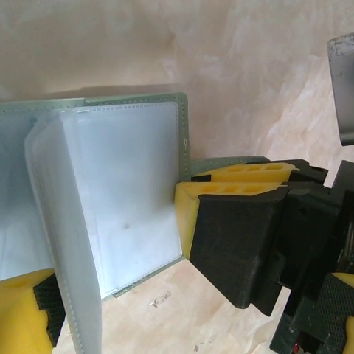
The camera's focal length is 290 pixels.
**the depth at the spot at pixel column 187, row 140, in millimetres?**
Approx. 171 mm

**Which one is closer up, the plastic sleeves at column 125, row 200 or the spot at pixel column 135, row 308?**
The plastic sleeves at column 125, row 200

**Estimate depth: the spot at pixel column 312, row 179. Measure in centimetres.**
Approx. 14.2 cm

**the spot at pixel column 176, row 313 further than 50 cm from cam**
No

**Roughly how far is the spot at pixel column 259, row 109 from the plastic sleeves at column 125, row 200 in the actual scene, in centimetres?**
Approx. 12.4 cm

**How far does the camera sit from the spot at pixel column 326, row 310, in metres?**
Approx. 0.090 m

